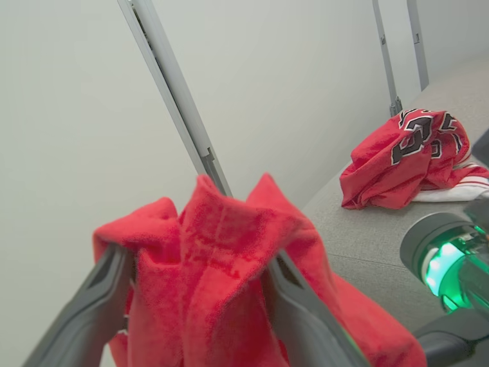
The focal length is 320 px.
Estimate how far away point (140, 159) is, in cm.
68.8
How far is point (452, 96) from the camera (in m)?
0.788
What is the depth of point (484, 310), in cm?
12.9
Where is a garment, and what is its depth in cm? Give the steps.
Pixel: (412, 166)
Edges: (407, 110), (418, 200)
Apparent size = √((418 − 407)² + (200 − 110)²) = 91 px
Physical size ≈ 13.8 cm
Depth = focal length × physical size ÷ apparent size = 320 × 13.8 ÷ 91 = 48.5 cm
